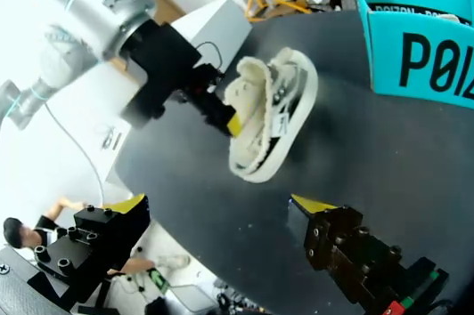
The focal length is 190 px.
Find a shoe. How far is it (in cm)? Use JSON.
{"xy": [273, 95], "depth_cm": 25.3}
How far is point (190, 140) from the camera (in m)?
0.467
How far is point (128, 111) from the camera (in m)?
0.181
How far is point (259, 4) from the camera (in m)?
1.869
